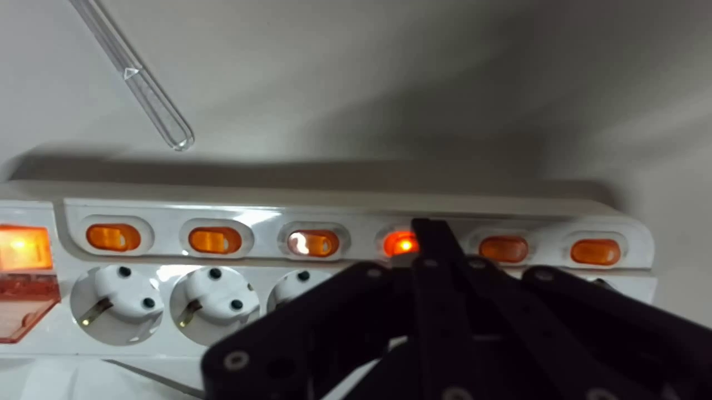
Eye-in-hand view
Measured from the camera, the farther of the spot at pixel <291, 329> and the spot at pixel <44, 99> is the spot at pixel <44, 99>.
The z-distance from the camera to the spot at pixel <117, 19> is 0.179 metres.
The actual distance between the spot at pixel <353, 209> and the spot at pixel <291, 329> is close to 0.082 metres.
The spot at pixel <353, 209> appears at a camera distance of 0.172 metres.
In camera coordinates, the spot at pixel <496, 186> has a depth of 0.209 metres.
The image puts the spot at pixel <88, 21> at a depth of 0.178 metres.
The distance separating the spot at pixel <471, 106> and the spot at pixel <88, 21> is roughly 0.176 metres.
